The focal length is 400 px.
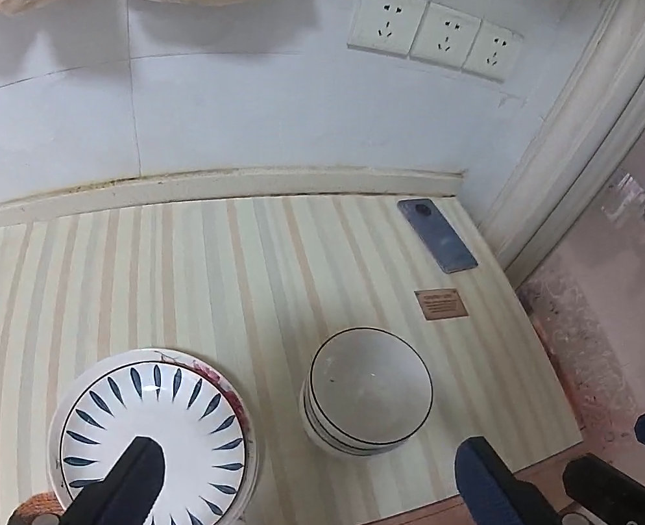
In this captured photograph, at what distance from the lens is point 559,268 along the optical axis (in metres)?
0.616

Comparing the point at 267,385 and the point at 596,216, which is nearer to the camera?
the point at 267,385

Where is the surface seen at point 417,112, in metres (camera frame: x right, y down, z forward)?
(0.144, -0.233, 0.568)

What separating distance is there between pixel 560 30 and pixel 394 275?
0.493m

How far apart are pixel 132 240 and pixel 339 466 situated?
393mm

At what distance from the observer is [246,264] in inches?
20.34

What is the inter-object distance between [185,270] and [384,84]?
0.370m

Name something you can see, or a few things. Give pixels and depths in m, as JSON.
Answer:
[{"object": "striped table", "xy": [208, 276], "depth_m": 0.491}, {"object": "small brown label", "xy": [442, 303], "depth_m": 0.546}, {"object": "blue phone", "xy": [438, 234], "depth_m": 0.633}]

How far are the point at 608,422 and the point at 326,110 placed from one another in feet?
2.154

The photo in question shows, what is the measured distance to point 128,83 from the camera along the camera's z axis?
1.349 feet

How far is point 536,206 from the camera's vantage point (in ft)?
1.935

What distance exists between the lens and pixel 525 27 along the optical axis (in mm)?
466

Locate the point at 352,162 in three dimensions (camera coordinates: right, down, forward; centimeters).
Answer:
(4.7, -16.0, 62.4)

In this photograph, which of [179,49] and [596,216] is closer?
[179,49]

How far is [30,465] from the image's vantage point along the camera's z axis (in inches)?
11.32

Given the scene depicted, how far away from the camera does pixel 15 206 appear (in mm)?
456

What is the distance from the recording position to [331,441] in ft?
1.080

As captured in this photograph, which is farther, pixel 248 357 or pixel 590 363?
pixel 590 363
